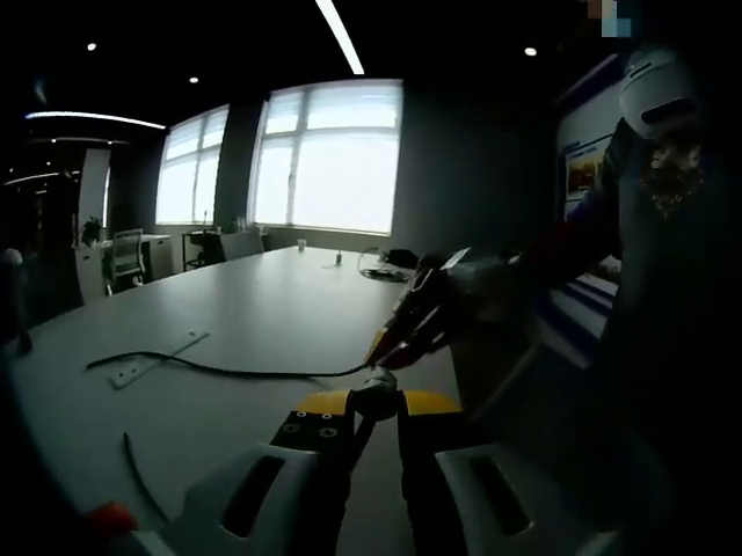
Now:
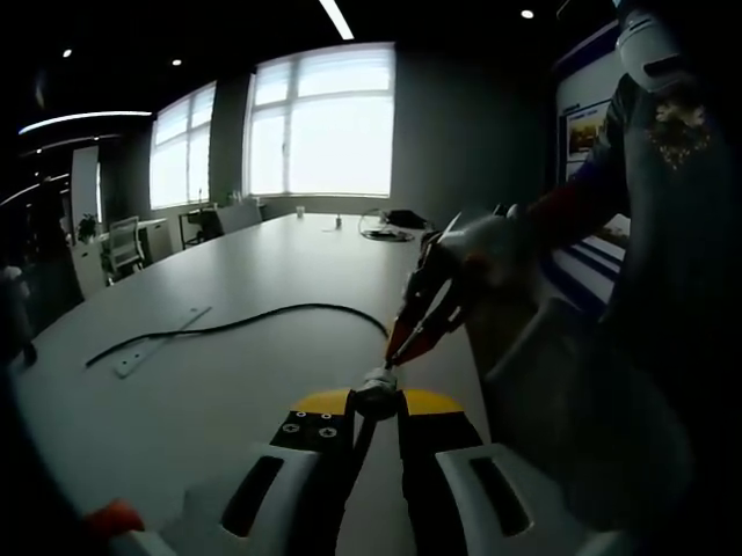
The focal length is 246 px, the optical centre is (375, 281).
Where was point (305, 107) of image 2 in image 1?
[314, 139]
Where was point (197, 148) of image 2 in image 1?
[206, 170]
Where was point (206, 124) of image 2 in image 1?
[217, 147]
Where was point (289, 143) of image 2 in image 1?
[295, 174]
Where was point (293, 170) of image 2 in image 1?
[298, 202]
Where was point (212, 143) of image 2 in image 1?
[221, 166]
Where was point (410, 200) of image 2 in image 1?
[410, 239]
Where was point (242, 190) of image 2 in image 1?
[247, 217]
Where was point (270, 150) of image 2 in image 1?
[277, 179]
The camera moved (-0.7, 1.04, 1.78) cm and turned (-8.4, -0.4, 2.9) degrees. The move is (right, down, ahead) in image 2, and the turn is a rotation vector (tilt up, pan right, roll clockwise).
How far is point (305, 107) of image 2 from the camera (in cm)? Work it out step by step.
Match in image 1: (314, 139)
Lens distortion: too large to triangulate
Depth ≈ 213.5 cm
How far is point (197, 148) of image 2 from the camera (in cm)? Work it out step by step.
Match in image 1: (206, 170)
Lens distortion: too large to triangulate
Depth ≈ 252.2 cm
